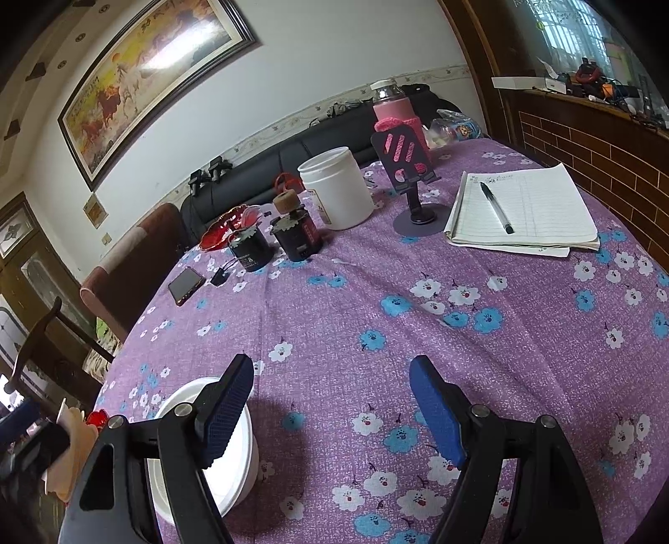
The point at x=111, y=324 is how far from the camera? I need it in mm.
1040 mm or so.

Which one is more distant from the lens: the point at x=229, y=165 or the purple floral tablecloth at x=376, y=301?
Probably the point at x=229, y=165.

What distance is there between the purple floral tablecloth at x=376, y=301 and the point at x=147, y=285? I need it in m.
It comes to 1.565 m.

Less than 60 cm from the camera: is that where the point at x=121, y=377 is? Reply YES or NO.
YES.

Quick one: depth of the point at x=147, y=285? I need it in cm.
The depth is 128.3 cm.

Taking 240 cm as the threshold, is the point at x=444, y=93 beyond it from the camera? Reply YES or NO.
NO.

